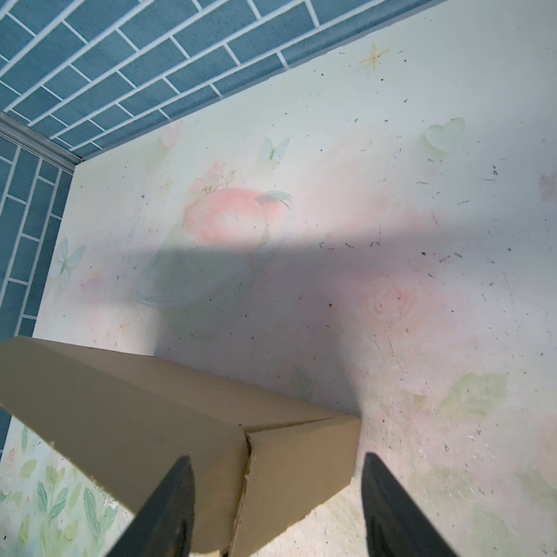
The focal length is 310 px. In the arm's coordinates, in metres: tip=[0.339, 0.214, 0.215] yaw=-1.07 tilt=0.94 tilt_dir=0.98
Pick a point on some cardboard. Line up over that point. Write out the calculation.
Cardboard: at (251, 488)
Going straight down, the gripper lands at: (401, 429)
Error right in the image ≈ -0.032 m
Error up in the image ≈ -0.013 m
Image right, in the arm's axes = (cos(yaw), sin(yaw)) = (cos(-1.07), sin(-1.07)) = (0.480, -0.877)
Image up, in the arm's axes = (-sin(yaw), cos(yaw)) = (0.877, 0.480)
Move = error right × image right + error up × image up = -0.032 × (0.480, -0.877) + (-0.013) × (0.877, 0.480) = (-0.027, 0.022) m
Goal = tip + move = (0.339, 0.214) + (-0.027, 0.022) = (0.312, 0.236) m
Distance to move = √((-0.027)² + 0.022²) = 0.035 m
Lined up to begin with (within 0.02 m)? 0.035 ≥ 0.02, so no
